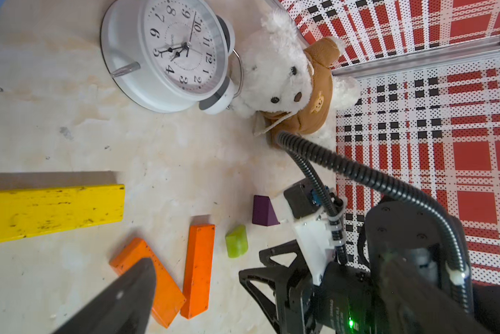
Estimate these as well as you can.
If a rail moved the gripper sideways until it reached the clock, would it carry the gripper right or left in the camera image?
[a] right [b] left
b
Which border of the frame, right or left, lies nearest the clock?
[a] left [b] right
a
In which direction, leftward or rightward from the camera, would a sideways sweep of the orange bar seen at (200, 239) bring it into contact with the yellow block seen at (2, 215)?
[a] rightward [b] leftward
b
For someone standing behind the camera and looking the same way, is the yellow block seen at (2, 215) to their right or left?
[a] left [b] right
a
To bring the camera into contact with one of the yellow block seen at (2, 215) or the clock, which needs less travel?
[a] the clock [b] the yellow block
b
